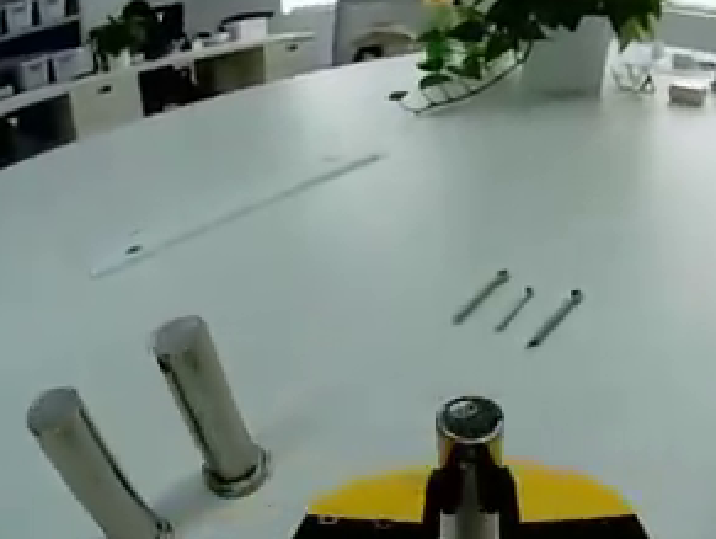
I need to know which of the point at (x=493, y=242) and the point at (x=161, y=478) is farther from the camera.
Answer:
the point at (x=493, y=242)
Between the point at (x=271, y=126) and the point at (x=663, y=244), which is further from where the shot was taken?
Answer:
the point at (x=271, y=126)
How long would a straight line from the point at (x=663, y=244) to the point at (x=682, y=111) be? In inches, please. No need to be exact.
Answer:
approx. 18 in
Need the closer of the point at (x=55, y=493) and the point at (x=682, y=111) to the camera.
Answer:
the point at (x=55, y=493)
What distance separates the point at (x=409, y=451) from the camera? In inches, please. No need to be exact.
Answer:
approx. 7 in
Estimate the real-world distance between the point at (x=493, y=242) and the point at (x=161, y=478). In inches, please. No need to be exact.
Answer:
approx. 9 in
